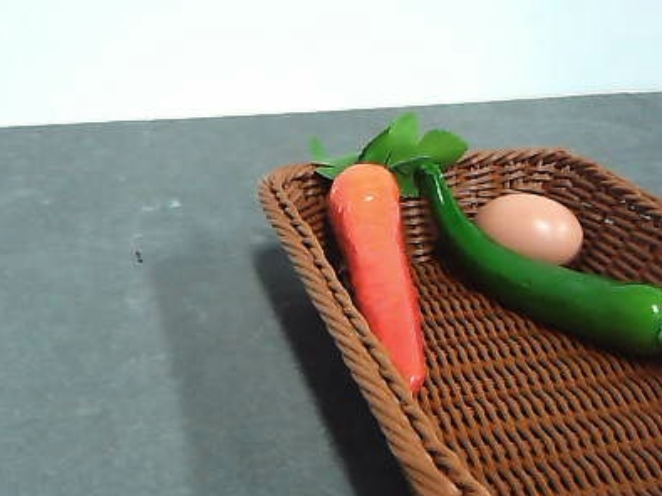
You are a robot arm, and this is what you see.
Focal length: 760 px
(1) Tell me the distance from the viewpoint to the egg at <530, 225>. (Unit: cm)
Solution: The camera is 40.7 cm from the egg at <530, 225>.
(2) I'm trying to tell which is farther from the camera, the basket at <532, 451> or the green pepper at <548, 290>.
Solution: The green pepper is the farther one.
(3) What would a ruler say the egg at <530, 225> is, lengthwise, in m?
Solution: close to 0.054 m
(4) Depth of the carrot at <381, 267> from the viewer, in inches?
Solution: Close to 14.1 in.
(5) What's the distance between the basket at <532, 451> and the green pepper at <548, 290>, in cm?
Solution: The distance is about 10.0 cm.
